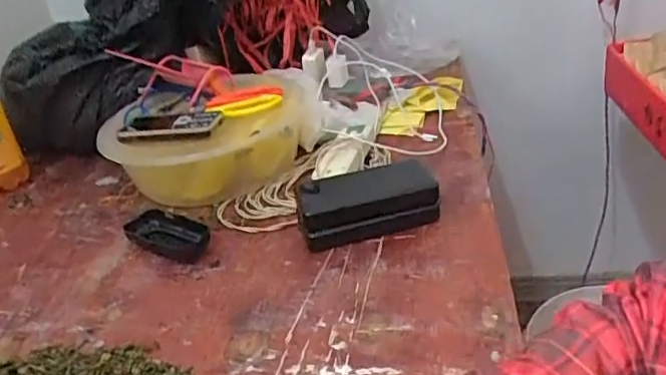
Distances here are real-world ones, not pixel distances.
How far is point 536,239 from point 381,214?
0.91 meters

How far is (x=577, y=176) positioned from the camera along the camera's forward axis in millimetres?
1307

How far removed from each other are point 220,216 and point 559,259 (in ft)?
3.44

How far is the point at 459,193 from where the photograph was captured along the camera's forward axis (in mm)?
692

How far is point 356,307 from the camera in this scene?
53.6cm

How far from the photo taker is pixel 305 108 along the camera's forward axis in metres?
0.80

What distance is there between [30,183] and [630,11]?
1.08 meters

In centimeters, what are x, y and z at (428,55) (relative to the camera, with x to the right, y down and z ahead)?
(16.8, -23.1, 98.9)

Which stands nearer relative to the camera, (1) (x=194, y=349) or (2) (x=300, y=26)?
(1) (x=194, y=349)

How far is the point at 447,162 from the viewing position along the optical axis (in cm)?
74.7

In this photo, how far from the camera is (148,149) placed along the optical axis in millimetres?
691

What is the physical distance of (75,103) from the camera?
2.872 feet

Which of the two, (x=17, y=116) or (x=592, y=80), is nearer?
(x=17, y=116)

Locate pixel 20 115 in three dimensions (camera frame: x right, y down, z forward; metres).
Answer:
(-0.511, -0.117, 0.924)

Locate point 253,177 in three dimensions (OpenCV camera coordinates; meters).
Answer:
(-0.105, -0.013, 0.743)

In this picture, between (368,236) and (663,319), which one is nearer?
(663,319)

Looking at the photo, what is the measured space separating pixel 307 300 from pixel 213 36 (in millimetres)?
590

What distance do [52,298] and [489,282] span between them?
46.0 centimetres

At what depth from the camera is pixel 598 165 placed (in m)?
1.31

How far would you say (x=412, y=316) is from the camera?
0.52 meters

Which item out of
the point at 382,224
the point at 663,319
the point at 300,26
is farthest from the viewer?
the point at 300,26

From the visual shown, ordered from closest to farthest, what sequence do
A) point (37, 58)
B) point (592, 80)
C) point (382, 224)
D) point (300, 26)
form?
point (382, 224) → point (37, 58) → point (300, 26) → point (592, 80)

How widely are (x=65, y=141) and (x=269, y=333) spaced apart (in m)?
0.59
